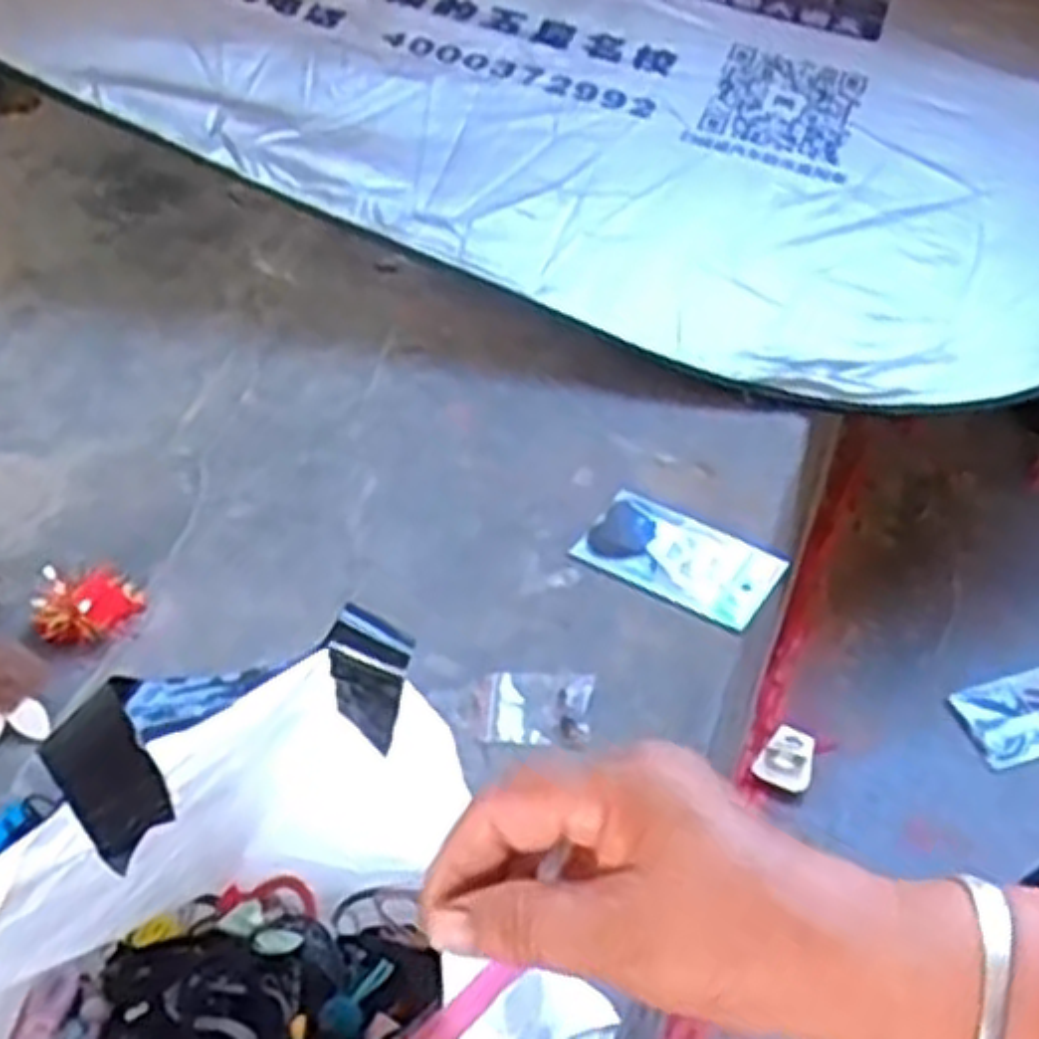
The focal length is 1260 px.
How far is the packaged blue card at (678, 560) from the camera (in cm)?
89.0
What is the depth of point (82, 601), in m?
0.812
